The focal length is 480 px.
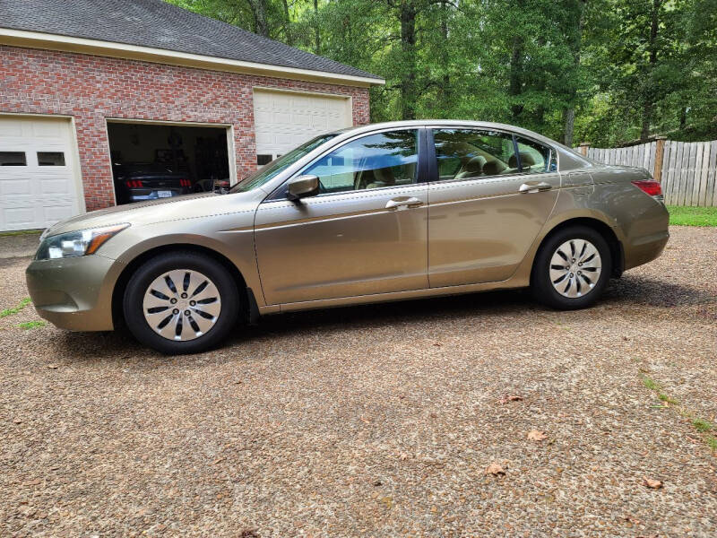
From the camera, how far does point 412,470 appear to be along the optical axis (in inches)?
80.5

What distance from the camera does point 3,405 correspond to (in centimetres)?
275

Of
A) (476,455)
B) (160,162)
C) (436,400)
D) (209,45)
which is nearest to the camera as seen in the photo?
(476,455)

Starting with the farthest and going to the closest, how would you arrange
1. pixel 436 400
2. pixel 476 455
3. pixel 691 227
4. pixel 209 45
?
pixel 209 45 > pixel 691 227 > pixel 436 400 > pixel 476 455

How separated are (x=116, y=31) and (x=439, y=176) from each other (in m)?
10.5

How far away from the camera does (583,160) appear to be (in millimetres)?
4281

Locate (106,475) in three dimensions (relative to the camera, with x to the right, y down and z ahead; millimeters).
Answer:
(-1097, 898, 2082)

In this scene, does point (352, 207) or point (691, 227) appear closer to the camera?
point (352, 207)

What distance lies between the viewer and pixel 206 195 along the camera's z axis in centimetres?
376

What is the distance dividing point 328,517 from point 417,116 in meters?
20.6

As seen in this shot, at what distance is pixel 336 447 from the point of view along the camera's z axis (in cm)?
224

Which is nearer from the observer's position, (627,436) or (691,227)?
(627,436)

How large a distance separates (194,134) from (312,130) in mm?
8303

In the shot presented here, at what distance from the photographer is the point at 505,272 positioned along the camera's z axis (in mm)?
4059

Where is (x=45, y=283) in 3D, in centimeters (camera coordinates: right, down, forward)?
(-218, 10, 334)

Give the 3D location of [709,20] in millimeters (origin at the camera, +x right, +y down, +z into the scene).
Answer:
(14081, -9981, 19219)

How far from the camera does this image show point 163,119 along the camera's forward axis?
37.4ft

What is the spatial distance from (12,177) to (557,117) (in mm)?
25003

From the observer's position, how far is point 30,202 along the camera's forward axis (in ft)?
33.7

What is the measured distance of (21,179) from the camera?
10062 millimetres

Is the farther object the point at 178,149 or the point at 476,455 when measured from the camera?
the point at 178,149

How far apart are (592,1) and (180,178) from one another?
19972 millimetres

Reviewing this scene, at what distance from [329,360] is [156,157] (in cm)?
1833
